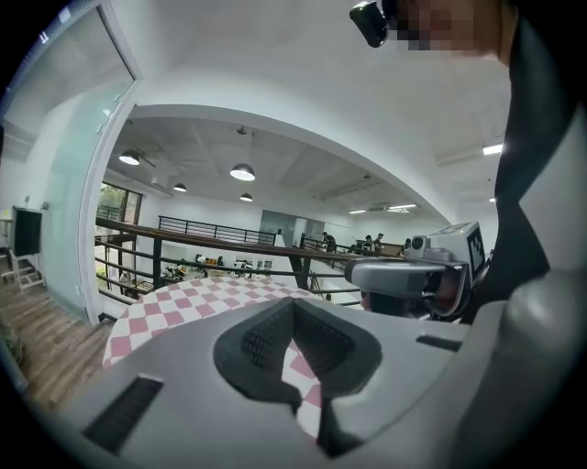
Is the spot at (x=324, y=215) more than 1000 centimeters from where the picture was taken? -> nope
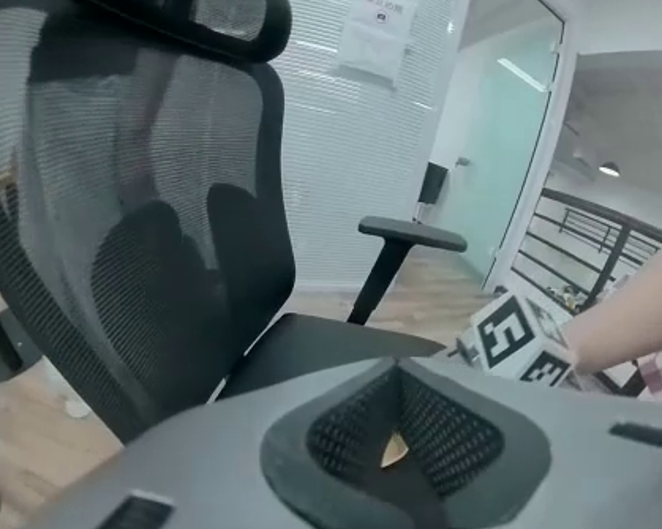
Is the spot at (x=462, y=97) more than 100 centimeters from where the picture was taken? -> yep
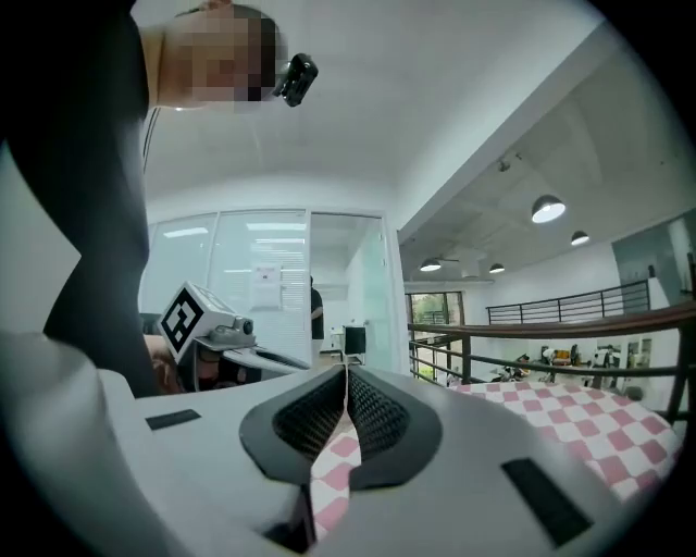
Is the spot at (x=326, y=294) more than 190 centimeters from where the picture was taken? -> yep
